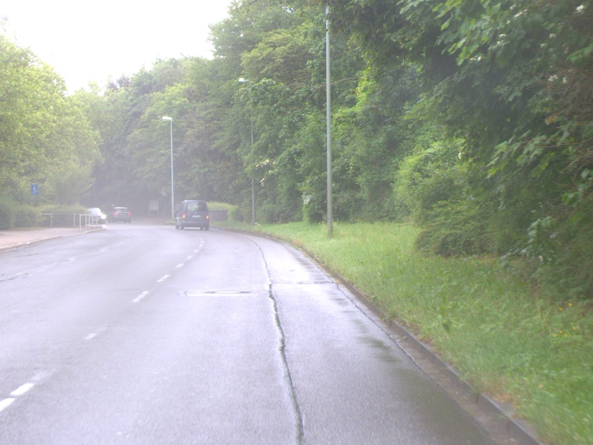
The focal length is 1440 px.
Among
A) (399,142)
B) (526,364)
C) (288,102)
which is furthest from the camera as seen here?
(288,102)

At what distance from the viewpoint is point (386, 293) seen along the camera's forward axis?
66.4ft

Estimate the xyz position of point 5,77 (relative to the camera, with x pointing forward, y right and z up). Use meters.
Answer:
(61.76, -12.47, 6.19)

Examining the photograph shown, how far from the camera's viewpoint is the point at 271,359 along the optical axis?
13752 mm

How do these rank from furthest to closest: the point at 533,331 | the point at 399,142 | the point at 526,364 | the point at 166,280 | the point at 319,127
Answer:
1. the point at 319,127
2. the point at 399,142
3. the point at 166,280
4. the point at 533,331
5. the point at 526,364

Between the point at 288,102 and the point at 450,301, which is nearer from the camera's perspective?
the point at 450,301

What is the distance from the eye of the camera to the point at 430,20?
17.0m

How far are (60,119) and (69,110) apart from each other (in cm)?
124

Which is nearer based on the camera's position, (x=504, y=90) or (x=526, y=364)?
(x=526, y=364)

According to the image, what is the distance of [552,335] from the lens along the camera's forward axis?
12481 mm

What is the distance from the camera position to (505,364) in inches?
452

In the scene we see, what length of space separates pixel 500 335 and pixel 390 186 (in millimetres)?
46554

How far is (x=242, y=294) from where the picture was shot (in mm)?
23007

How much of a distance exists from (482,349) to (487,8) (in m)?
3.33

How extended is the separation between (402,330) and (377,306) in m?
3.40

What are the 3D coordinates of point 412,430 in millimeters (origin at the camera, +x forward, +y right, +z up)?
(9698, 783, -1386)

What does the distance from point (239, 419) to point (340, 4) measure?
9.88 metres

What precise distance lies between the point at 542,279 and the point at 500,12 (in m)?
8.08

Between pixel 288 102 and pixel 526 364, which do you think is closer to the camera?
pixel 526 364

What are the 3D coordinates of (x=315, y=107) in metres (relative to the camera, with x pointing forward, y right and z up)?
(73.00, 0.97, 5.79)

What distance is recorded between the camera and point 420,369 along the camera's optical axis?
42.8ft

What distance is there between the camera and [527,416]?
9.59 metres

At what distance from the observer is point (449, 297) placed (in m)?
17.3
